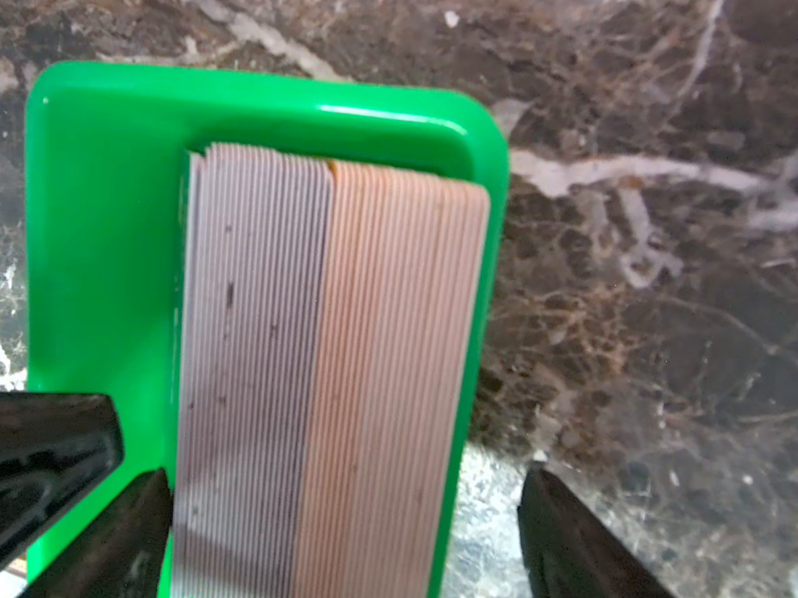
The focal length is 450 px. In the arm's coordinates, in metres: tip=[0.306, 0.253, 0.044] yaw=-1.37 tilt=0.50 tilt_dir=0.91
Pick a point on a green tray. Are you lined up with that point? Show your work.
Green tray: pixel (114, 119)
Where the gripper would land: (336, 497)
Error right in the picture ≈ -0.049 m
Error up in the picture ≈ 0.074 m
Picture right, in the arm's axes = (cos(yaw), sin(yaw)) = (cos(-1.37), sin(-1.37)) = (0.199, -0.980)
Picture up, in the arm's axes = (-sin(yaw), cos(yaw)) = (0.980, 0.199)
Move = error right × picture right + error up × picture up = -0.049 × (0.199, -0.980) + 0.074 × (0.980, 0.199) = (0.063, 0.063) m
New position = tip + move = (0.306, 0.253) + (0.063, 0.063) = (0.369, 0.316) m
Length of the move = √(0.063² + 0.063²) = 0.089 m
Lined up (within 0.02 m)? 0.089 ≥ 0.02, so no
